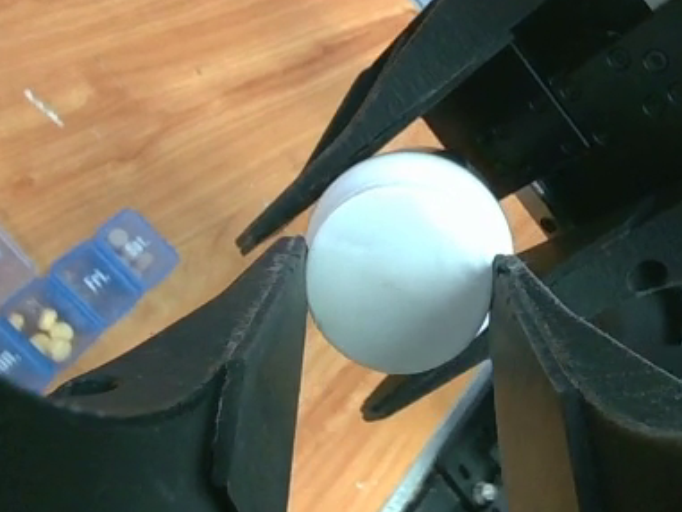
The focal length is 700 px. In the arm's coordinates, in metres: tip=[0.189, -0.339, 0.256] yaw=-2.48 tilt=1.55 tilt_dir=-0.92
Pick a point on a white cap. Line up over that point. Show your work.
White cap: pixel (409, 255)
Spot straight below the gripper: (401, 266)
Gap right in the image: about -0.004 m
Gap up in the image: about -0.002 m
Image right, in the arm's axes = (cos(yaw), sin(yaw)) = (cos(-2.48), sin(-2.48)) = (-0.789, -0.614)
Image up, in the arm's axes = (-sin(yaw), cos(yaw)) = (0.614, -0.789)
Move = gap right * image right + gap up * image up = -0.004 * (-0.789, -0.614) + (-0.002) * (0.614, -0.789) = (0.002, 0.004) m
Target = tip + move = (0.189, -0.339) + (0.002, 0.004) = (0.191, -0.335) m
Length of the move = sqrt(0.002^2 + 0.004^2) = 0.004 m
Lined up before the move (within 0.02 m)? 0.004 < 0.02, so yes
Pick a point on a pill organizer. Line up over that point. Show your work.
Pill organizer: pixel (54, 290)
Spot straight below the gripper: (401, 266)
Gap right in the image: about -0.032 m
Gap up in the image: about 0.077 m (as if seen from straight overhead; perspective puts the point's pixel below the landing spot)
Image right, in the arm's axes = (cos(yaw), sin(yaw)) = (cos(-2.48), sin(-2.48)) = (-0.789, -0.614)
Image up, in the arm's axes = (-sin(yaw), cos(yaw)) = (0.614, -0.789)
Move = gap right * image right + gap up * image up = -0.032 * (-0.789, -0.614) + 0.077 * (0.614, -0.789) = (0.073, -0.041) m
Target = tip + move = (0.189, -0.339) + (0.073, -0.041) = (0.262, -0.380) m
Length of the move = sqrt(0.073^2 + (-0.041)^2) = 0.084 m
Lined up before the move (within 0.02 m)? 0.084 >= 0.02, so no
